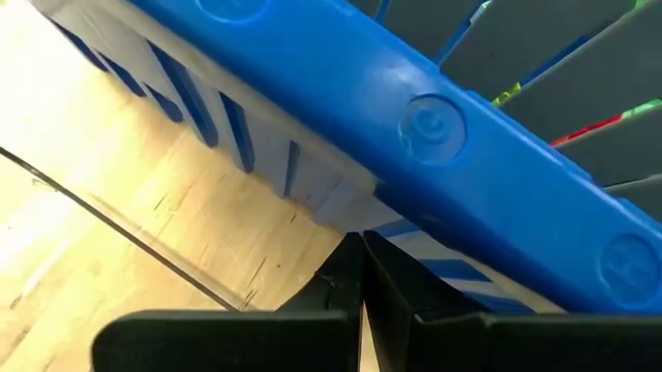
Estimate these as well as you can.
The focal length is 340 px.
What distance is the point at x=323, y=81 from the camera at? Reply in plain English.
About 6.3 centimetres from the camera.
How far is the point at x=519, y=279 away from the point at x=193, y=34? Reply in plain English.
Best guess: 8.0 centimetres.
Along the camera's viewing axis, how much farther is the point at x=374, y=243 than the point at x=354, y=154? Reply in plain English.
About 2.6 centimetres further away.
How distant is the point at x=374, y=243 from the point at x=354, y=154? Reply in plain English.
Roughly 3.5 centimetres.
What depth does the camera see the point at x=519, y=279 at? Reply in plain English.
About 6.8 centimetres.
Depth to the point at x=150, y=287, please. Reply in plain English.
Maybe 21.7 centimetres.
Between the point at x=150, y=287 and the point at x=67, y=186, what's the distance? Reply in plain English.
My estimate is 8.8 centimetres.
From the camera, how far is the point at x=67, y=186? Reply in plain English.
It's about 22.1 centimetres away.
